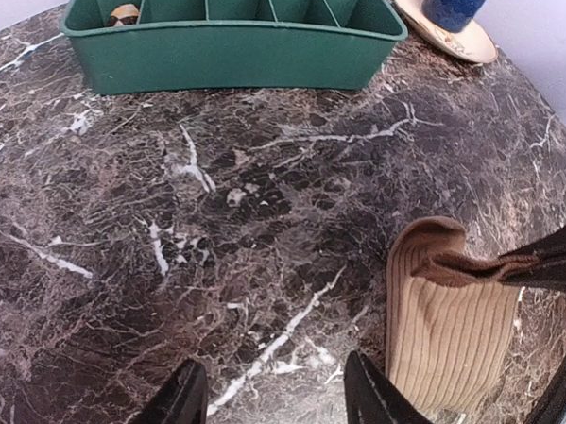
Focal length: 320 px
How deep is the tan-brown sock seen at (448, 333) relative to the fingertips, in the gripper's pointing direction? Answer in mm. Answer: About 88 mm along the axis.
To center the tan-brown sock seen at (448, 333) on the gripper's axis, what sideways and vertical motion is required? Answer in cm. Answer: Aligning the claw with the tan-brown sock seen at (448, 333) in the tool frame takes 13.5 cm to the right and 9.2 cm down.
